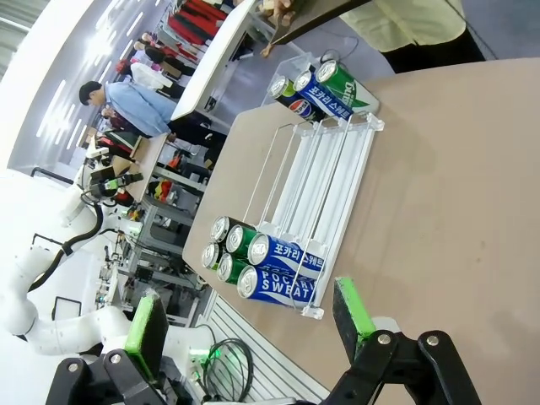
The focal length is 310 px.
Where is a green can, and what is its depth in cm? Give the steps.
Position in the image: (240, 236)
Endpoints: (234, 255), (245, 227)
Span in the image = √((245 − 234)² + (255 − 227)²) = 30 px
Actual span ≈ 5.3 cm
Depth = focal length × actual span ÷ span in the image = 310 × 5.3 ÷ 30 = 54.8 cm
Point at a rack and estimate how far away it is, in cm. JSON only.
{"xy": [308, 207], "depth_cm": 62.2}
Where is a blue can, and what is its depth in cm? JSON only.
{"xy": [308, 88], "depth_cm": 55.9}
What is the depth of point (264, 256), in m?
0.454
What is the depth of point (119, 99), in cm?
218.5
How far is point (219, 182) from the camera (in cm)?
104.5
